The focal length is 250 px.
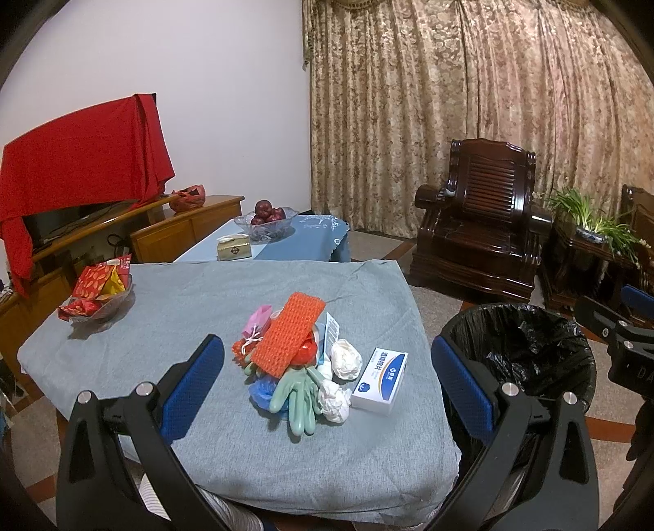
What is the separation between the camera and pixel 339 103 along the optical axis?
86.67 inches

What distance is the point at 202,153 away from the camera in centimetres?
164.4

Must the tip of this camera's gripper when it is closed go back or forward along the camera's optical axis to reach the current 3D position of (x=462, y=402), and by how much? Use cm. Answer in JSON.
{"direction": "back", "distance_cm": 5.2}

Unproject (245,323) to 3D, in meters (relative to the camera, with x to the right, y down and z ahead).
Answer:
(-0.181, 0.119, 0.512)

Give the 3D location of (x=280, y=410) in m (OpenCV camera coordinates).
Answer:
(-0.072, 0.208, 0.321)

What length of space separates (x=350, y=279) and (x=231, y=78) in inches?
83.37

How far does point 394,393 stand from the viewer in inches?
12.06

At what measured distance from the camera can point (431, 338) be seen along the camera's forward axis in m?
1.120

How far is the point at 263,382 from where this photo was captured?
1.055 ft

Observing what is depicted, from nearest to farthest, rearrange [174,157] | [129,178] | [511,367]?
[511,367], [129,178], [174,157]

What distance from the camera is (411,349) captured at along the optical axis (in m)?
0.405

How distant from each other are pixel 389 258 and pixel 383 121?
1.317m

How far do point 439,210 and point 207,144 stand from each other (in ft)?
5.841

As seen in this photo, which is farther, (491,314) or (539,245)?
(539,245)

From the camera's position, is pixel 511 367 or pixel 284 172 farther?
pixel 284 172

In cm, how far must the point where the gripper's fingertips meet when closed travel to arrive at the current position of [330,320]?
32.6

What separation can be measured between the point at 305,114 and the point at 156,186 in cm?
194.3

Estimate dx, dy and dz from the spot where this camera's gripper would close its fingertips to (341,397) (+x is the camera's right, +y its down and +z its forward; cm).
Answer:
(1.5, 13.4, 16.7)

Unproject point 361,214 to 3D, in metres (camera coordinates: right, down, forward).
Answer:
(0.332, -0.566, 2.565)

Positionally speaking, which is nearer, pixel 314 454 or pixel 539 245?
pixel 314 454

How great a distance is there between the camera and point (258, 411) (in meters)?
0.320

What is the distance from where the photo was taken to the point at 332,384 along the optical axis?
12.19 inches

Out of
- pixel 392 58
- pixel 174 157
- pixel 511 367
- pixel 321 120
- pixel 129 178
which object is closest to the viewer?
pixel 511 367

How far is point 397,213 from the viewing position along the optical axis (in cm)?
234.9

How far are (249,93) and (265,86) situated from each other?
0.681ft

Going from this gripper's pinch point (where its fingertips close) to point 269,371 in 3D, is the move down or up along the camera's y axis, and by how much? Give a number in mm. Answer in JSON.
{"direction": "down", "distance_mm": 103}

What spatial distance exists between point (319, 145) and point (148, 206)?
199.8 centimetres
